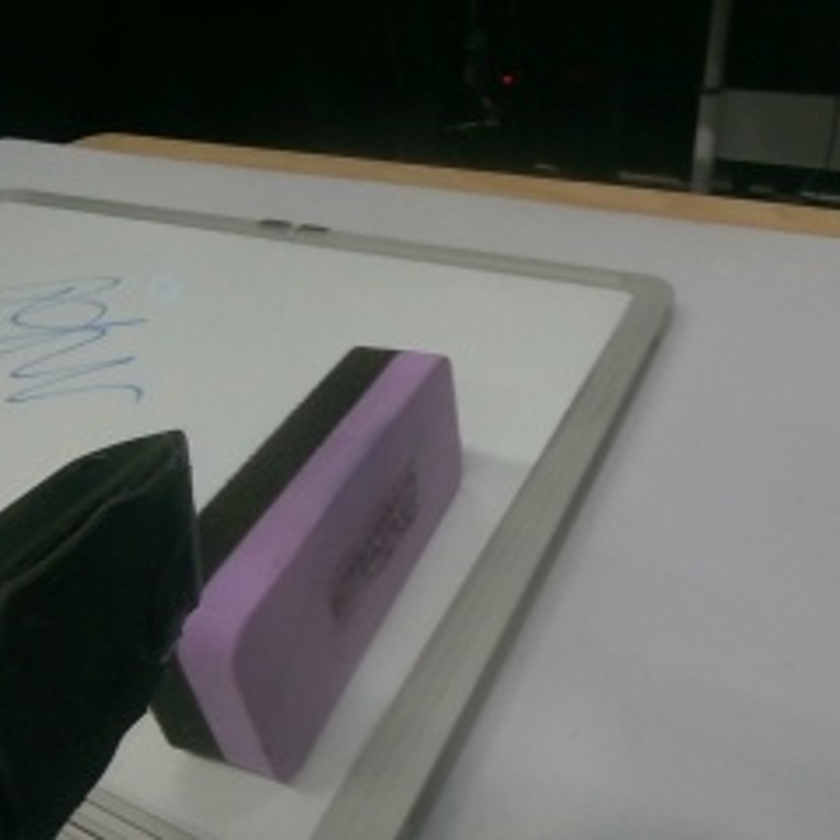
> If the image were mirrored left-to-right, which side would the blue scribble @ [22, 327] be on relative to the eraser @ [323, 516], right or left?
right
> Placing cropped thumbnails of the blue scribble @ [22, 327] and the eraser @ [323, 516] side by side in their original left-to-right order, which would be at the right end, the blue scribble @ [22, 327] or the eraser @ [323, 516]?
the eraser
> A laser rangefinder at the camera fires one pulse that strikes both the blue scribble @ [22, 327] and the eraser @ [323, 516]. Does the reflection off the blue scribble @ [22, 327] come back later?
yes
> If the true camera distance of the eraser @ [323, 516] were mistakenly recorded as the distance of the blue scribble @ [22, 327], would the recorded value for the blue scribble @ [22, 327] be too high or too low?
too low
